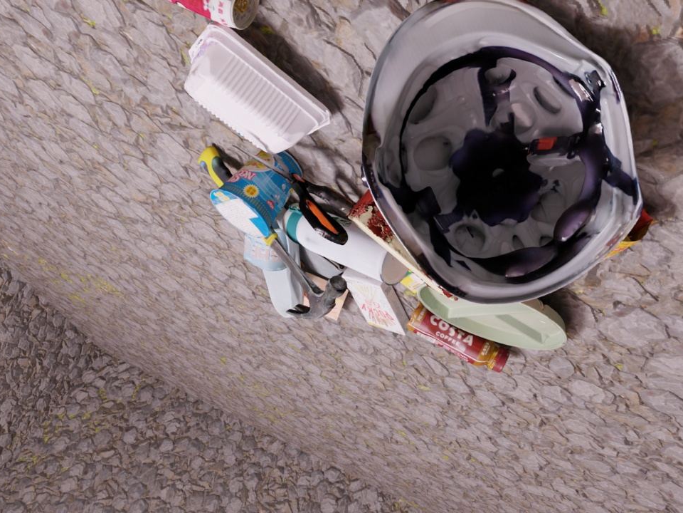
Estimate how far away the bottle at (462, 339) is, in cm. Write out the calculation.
Opposite edges: (411, 315), (505, 364)
True span across the view ≈ 17.8 cm
Apparent span = √((505 − 411)² + (364 − 315)²) = 106 px
Focal length ≈ 650 px
Distance = focal length × true span ÷ apparent span = 650 × 17.8 ÷ 106 = 109.2 cm
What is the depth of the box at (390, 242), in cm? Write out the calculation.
Opposite edges: (366, 190), (455, 300)
True span across the view ≈ 17.7 cm
Apparent span = √((455 − 366)² + (300 − 190)²) = 141 px
Distance = focal length × true span ÷ apparent span = 650 × 17.7 ÷ 141 = 81.6 cm
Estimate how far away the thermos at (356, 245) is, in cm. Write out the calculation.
Opposite edges: (284, 215), (407, 271)
True span across the view ≈ 20.3 cm
Apparent span = √((407 − 284)² + (271 − 215)²) = 135 px
Distance = focal length × true span ÷ apparent span = 650 × 20.3 ÷ 135 = 97.7 cm
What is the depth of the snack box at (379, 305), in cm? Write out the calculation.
Opposite edges: (345, 269), (404, 334)
True span across the view ≈ 15.8 cm
Apparent span = √((404 − 345)² + (334 − 269)²) = 88 px
Distance = focal length × true span ÷ apparent span = 650 × 15.8 ÷ 88 = 116.7 cm
